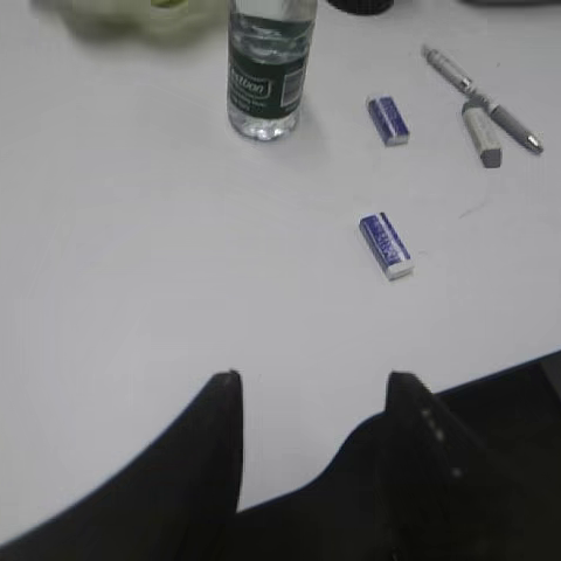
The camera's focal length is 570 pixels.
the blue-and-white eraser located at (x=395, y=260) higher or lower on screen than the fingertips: Higher.
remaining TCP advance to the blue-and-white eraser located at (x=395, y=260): 27.9 cm.
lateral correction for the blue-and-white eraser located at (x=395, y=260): Right.
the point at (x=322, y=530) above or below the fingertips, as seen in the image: Below.
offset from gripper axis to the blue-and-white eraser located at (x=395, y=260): Right by 6.3 cm / down by 7.4 cm.
